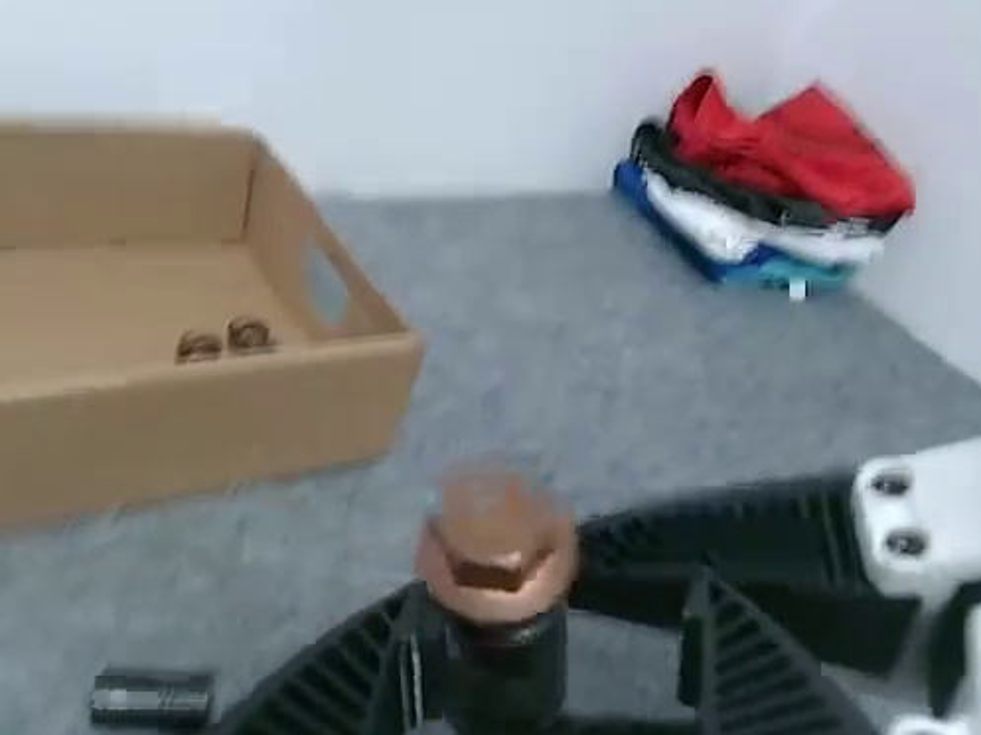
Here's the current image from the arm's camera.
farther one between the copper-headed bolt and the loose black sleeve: The loose black sleeve.
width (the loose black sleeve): 18 millimetres.
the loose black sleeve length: 36 millimetres.
